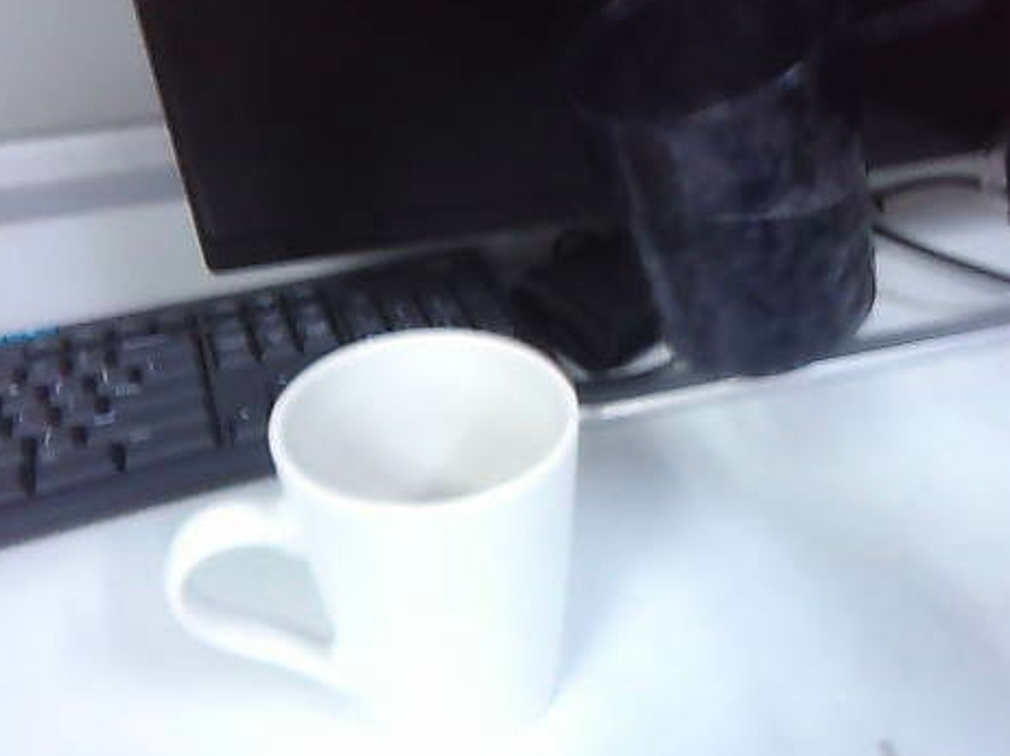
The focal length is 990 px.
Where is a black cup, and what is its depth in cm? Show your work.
Pixel: (711, 77)
Endpoints: (610, 179), (862, 154)
Apparent size = √((862 - 610)² + (179 - 154)²) = 253 px
Real size ≈ 6.7 cm
Depth = focal length × real size / apparent size = 990 × 6.7 / 253 = 26.2 cm
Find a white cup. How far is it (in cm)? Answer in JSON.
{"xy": [420, 444], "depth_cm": 32.9}
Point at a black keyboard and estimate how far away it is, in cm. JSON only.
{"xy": [51, 429], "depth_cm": 42.6}
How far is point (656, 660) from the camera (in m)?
0.367
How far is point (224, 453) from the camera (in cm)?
41.9
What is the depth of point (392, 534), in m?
0.255
